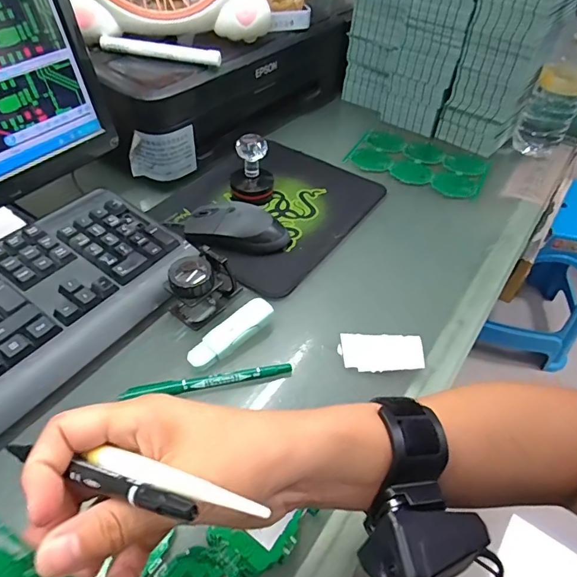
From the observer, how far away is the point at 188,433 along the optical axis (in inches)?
7.95

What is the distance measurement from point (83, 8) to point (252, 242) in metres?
0.33

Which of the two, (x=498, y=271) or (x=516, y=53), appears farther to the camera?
(x=516, y=53)

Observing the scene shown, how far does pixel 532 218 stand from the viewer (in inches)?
22.15

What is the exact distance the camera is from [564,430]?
0.887 feet

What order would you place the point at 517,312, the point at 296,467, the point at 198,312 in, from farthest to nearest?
the point at 517,312 > the point at 198,312 > the point at 296,467

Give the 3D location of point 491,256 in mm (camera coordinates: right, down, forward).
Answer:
(233, -37, 510)

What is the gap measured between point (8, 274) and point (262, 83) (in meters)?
0.40

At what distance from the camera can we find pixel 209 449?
0.655 ft

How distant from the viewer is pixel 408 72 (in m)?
0.66

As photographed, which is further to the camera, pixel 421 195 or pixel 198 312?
pixel 421 195

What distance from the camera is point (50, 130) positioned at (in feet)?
1.45

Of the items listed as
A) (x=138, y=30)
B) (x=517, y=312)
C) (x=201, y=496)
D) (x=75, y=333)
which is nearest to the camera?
(x=201, y=496)

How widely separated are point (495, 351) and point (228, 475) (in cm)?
121.7

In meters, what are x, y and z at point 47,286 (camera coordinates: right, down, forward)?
(-0.217, -0.002, 0.401)

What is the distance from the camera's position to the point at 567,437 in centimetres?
27.0

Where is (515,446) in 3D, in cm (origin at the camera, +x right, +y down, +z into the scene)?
(13.3, 9.3, 26.2)

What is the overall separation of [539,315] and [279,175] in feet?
3.84

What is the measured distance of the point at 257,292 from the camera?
446 millimetres

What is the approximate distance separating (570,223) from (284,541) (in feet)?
3.37

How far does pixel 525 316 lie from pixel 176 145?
120.0 centimetres

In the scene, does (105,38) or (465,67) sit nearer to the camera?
(105,38)

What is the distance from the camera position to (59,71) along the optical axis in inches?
17.02
